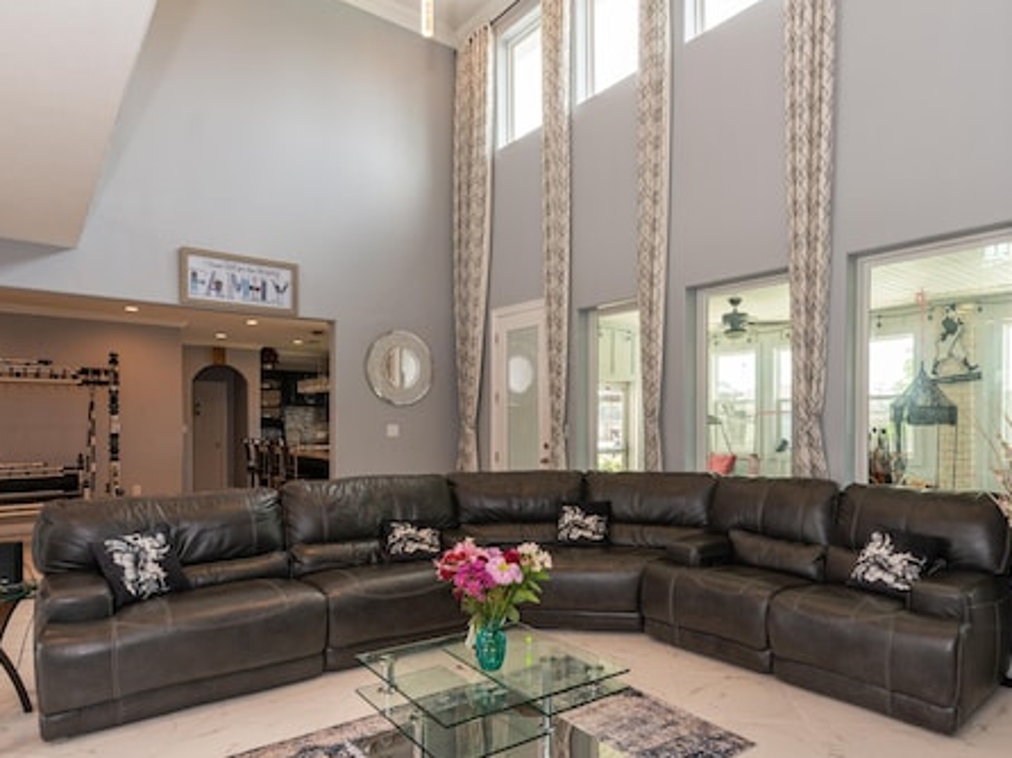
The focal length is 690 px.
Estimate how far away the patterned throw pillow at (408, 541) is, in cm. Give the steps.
Opposite edges: (381, 541), (442, 541)
Physical span ~ 37.4 cm
Span in the image = 442 - 381 = 61 px
Distance from the camera = focal length * physical span / span in the image = 690 * 37.4 / 61 = 423.0 cm
